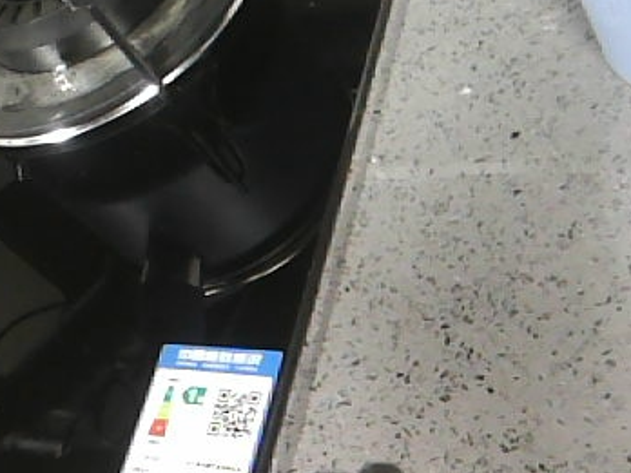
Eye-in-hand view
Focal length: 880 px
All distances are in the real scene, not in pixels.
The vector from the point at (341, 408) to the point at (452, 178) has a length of 0.085 metres.
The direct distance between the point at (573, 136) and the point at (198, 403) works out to 0.146 metres.
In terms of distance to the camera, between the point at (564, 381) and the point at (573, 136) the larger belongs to the point at (573, 136).
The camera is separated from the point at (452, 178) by 0.293 metres.
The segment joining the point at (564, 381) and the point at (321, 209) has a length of 0.105 metres.
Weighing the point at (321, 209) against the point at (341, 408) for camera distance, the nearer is the point at (341, 408).
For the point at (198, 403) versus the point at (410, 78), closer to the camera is the point at (198, 403).
